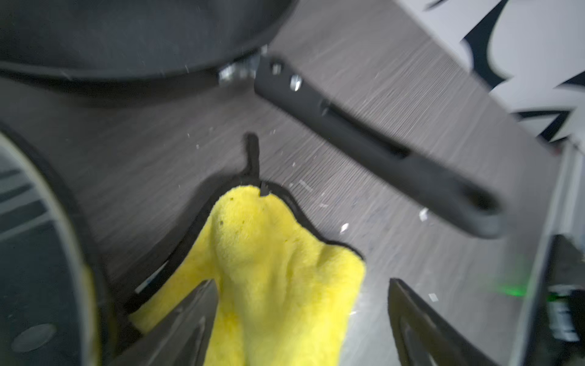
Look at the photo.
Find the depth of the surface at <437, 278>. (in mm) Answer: The surface at <437, 278> sits about 223 mm away.
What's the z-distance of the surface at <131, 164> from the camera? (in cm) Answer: About 18.1 cm from the camera.
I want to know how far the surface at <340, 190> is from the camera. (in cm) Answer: Its depth is about 22.6 cm.
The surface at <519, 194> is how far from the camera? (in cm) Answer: Approximately 30.0 cm.
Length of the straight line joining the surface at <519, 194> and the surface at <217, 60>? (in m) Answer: My estimate is 0.425 m.
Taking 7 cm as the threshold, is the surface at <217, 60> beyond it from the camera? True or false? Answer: true
